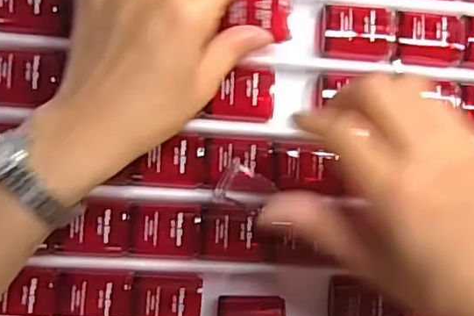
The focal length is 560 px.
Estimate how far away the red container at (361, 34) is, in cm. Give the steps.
Edge pixels: (318, 34), (395, 34)
Real size ≈ 4.7 cm
Size in pixels = 395 - 318 = 77 px
Depth = focal length * real size / size in pixels = 560 * 4.7 / 77 = 34.2 cm
